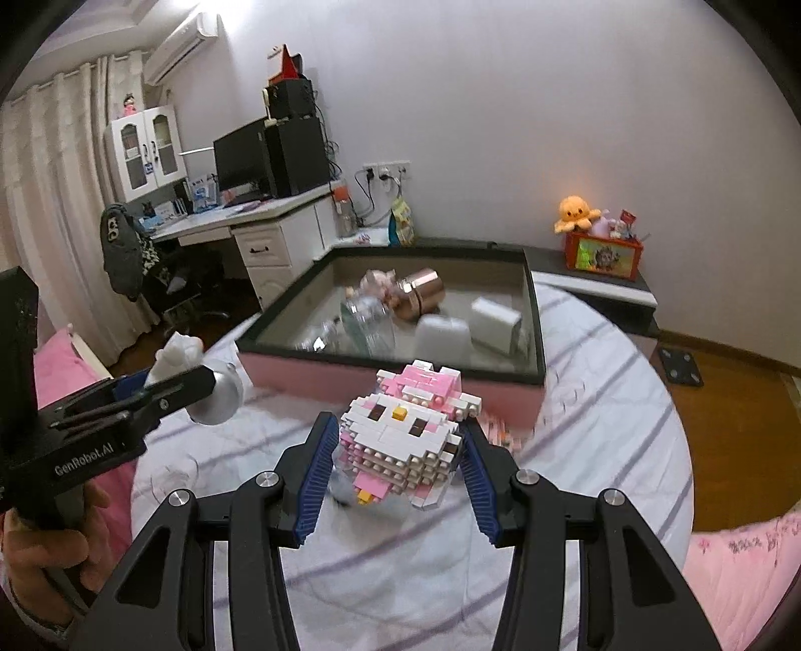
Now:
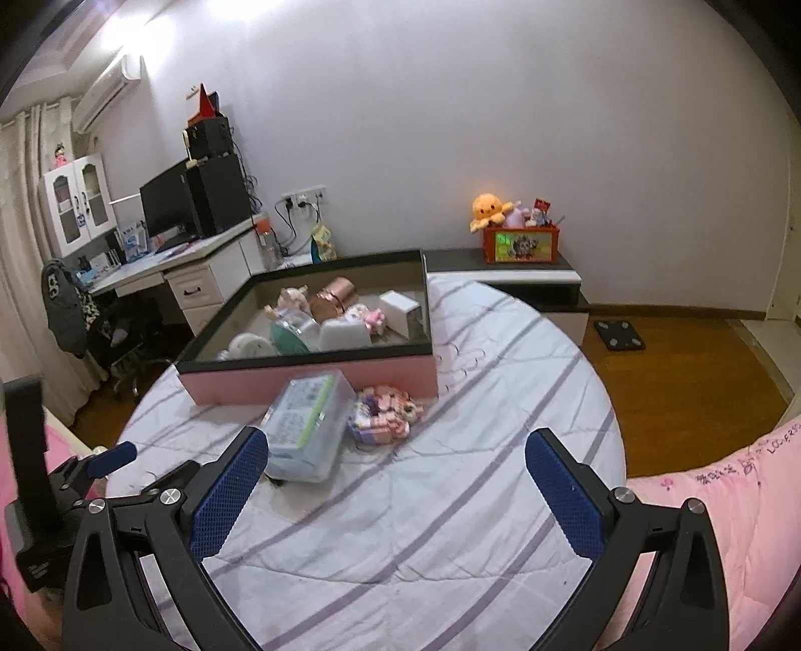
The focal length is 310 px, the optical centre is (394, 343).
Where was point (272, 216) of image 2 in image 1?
[351, 185]
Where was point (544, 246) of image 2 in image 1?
[625, 261]
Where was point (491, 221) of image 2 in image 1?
[577, 225]
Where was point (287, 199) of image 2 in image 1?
[368, 170]
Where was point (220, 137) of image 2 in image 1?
[302, 99]
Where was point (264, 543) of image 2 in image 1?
[318, 569]
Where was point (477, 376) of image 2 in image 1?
[576, 413]
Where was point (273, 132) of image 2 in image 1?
[358, 100]
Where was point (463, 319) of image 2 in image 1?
[563, 341]
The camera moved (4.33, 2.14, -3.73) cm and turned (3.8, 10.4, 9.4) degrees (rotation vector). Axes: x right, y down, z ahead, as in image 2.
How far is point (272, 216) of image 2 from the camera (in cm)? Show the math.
In image 1: (351, 185)
Lens distortion: too large to triangulate
Depth by eye: about 146.3 cm
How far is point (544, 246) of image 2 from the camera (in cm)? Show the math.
In image 1: (625, 261)
Lens distortion: too large to triangulate
Depth by eye: about 116.6 cm
